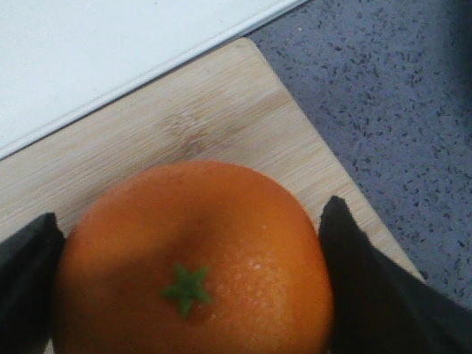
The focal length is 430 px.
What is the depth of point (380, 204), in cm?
17.1
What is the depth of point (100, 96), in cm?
17.2
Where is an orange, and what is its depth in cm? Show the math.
Position in the image: (214, 226)
Endpoints: (57, 274), (327, 274)
Apparent size = 327 - 57 = 270 px
Real size ≈ 6.1 cm
Distance from the camera = focal length · real size / apparent size = 430 · 6.1 / 270 = 9.7 cm
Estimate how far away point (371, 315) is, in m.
0.087
